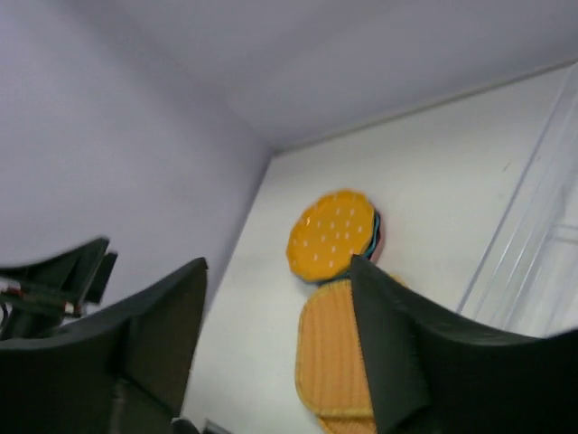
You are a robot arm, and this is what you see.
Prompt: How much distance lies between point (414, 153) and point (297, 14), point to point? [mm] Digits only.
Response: 358

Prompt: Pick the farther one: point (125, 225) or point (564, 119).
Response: point (125, 225)

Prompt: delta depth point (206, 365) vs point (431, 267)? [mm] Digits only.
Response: 214

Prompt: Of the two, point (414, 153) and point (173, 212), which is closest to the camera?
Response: point (414, 153)

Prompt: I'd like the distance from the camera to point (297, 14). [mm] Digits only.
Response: 701

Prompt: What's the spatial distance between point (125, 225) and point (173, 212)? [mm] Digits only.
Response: 118

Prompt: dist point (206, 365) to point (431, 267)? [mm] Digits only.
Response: 507

